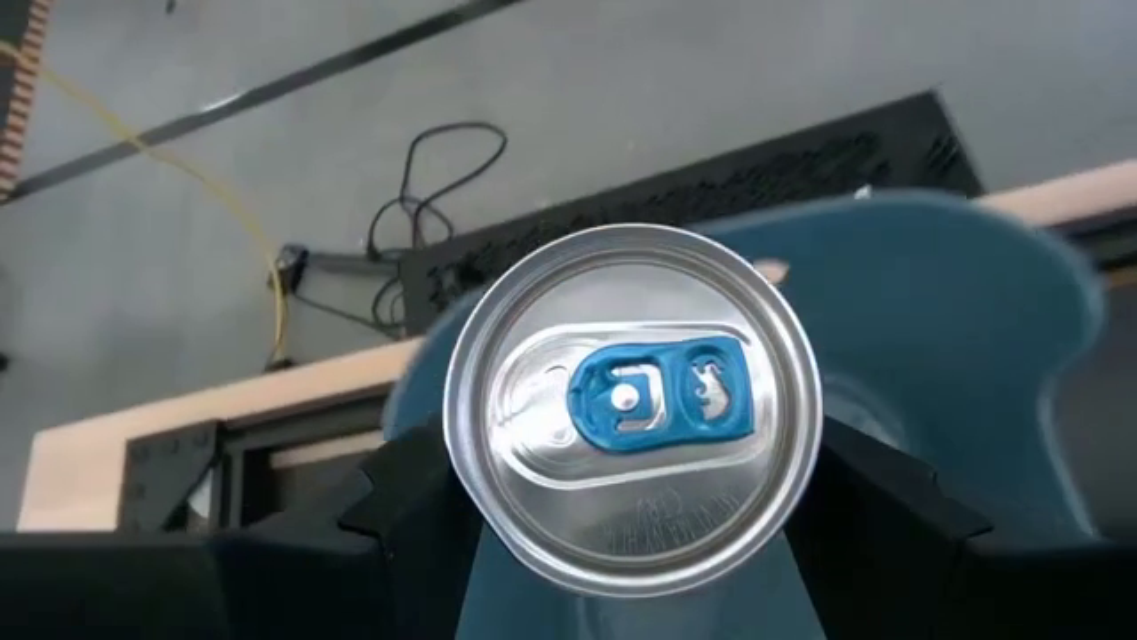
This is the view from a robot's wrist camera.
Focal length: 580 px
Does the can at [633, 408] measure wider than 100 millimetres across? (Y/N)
N
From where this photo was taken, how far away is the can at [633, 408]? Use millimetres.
80 millimetres from the camera.
